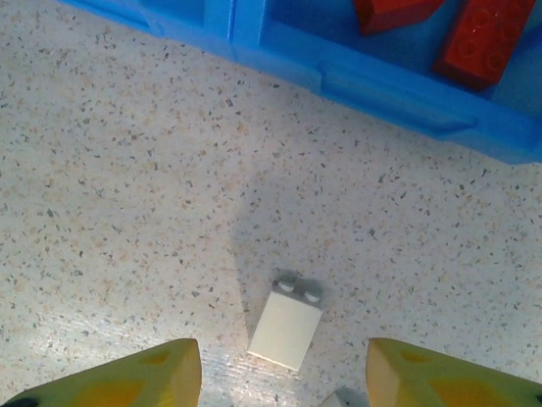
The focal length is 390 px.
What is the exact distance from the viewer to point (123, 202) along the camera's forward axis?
0.23 metres

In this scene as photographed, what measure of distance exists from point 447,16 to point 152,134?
18.1 centimetres

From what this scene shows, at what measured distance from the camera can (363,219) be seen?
22.4 centimetres

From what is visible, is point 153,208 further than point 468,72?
Yes

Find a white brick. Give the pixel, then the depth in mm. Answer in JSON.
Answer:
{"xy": [287, 327], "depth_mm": 211}

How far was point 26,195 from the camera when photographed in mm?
226

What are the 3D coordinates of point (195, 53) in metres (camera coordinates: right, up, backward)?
(-0.043, 0.086, -0.222)

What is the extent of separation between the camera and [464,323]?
22.5cm

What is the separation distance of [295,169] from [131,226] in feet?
0.33

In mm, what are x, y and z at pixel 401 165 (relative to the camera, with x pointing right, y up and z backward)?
(76, 22, -223)

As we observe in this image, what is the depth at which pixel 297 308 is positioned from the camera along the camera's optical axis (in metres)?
0.21

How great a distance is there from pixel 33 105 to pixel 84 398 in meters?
0.21

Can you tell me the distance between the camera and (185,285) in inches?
8.93

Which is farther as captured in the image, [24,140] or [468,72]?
[24,140]

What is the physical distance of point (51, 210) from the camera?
0.23 m

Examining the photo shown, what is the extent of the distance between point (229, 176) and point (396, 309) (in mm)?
127

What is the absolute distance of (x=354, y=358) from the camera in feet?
0.74
